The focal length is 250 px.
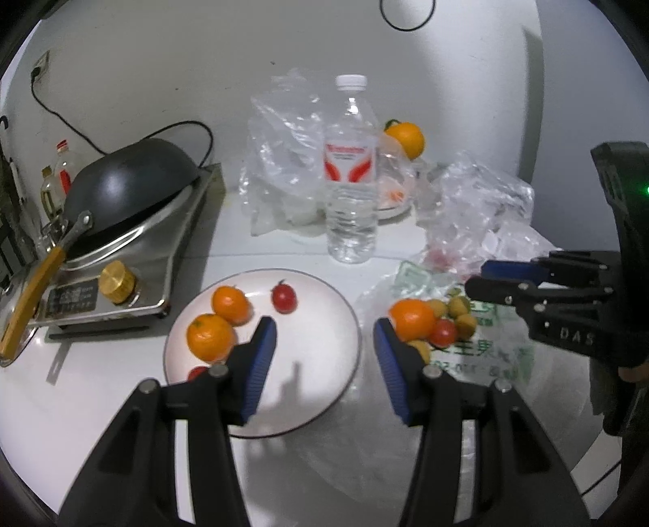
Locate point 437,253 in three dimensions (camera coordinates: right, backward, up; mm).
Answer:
(134, -266, 10)

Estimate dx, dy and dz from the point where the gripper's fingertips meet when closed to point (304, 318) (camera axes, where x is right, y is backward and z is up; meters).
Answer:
(-0.018, -0.114, -0.022)

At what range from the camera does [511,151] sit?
0.62 meters

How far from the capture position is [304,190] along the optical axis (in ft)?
1.00

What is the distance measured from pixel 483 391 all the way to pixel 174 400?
0.11 meters

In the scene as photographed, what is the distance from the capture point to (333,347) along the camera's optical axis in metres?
0.21

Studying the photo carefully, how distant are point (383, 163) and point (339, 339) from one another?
0.939 ft

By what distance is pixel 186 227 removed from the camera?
0.27 m

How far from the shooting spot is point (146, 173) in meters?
0.29

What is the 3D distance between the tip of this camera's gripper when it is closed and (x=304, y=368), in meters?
0.09

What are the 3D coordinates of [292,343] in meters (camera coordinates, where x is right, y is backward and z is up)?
(-0.028, -0.222, -0.076)

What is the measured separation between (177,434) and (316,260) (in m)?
0.27

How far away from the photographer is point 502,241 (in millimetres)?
248

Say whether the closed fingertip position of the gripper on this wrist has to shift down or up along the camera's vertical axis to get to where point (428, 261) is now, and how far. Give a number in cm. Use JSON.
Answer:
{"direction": "up", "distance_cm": 3.6}

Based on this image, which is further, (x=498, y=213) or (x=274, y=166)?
(x=274, y=166)

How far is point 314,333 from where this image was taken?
0.753 ft

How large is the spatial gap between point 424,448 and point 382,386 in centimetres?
15.6

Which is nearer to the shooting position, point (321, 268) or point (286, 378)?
point (286, 378)

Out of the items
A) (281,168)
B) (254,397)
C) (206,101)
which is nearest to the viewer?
(254,397)

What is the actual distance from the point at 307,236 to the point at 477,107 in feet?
2.13

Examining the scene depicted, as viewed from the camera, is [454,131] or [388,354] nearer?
[388,354]

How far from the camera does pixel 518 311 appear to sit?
115 millimetres

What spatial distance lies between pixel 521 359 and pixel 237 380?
0.26 m

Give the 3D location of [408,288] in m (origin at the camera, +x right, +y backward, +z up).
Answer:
(0.096, -0.264, -0.029)

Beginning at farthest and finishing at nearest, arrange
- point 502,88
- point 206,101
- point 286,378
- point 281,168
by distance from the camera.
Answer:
point 502,88, point 206,101, point 281,168, point 286,378

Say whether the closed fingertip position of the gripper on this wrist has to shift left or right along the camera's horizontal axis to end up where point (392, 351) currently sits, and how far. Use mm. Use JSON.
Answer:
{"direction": "right", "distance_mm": 28}

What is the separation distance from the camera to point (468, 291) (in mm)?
158
